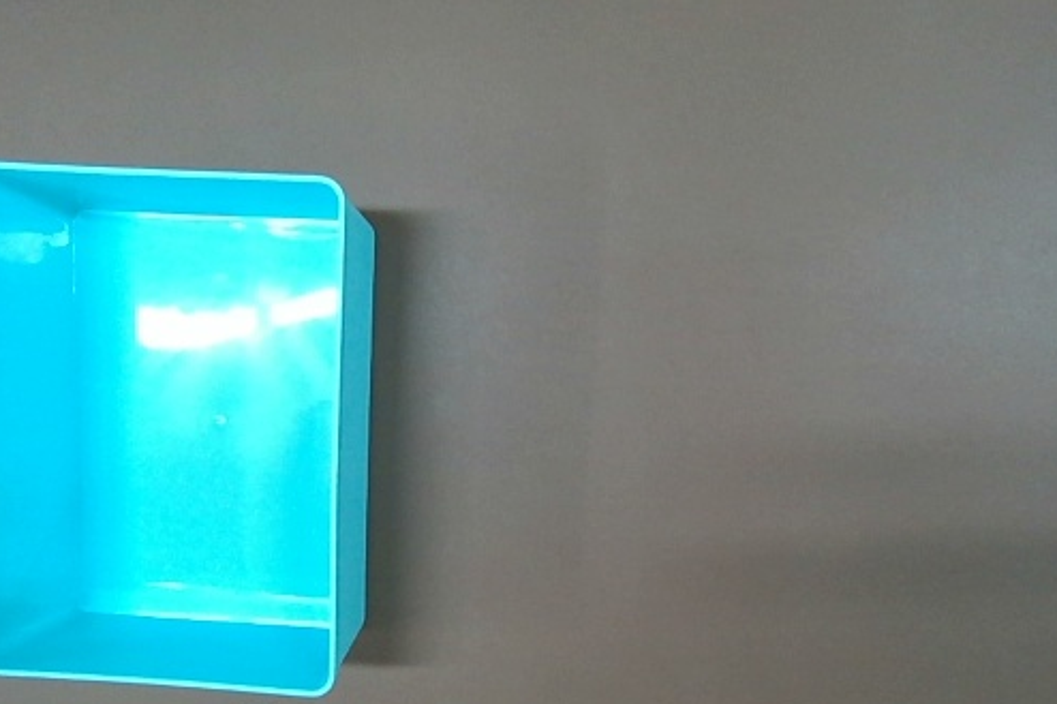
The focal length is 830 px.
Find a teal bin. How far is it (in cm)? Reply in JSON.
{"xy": [165, 324], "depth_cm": 60.1}
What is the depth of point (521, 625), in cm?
61.7
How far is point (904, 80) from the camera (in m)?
0.569
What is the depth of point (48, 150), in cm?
58.8
